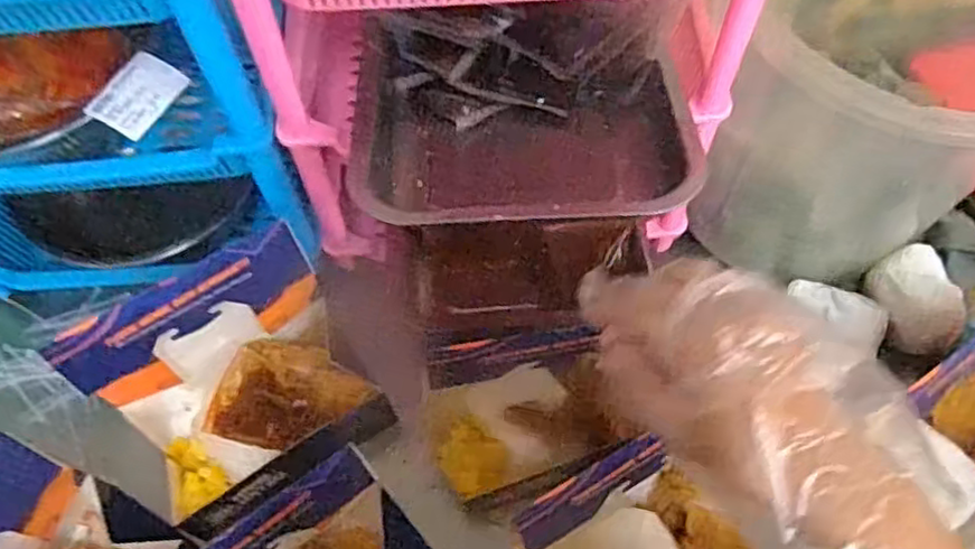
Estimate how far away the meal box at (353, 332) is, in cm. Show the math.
Edges: (113, 348), (372, 265)
Actual size ≈ 19.2 cm
Apparent size = √((372 − 113)² + (348 − 265)²) = 272 px
Focal length ≈ 740 px
Depth = focal length × actual size ÷ apparent size = 740 × 19.2 ÷ 272 = 52.2 cm
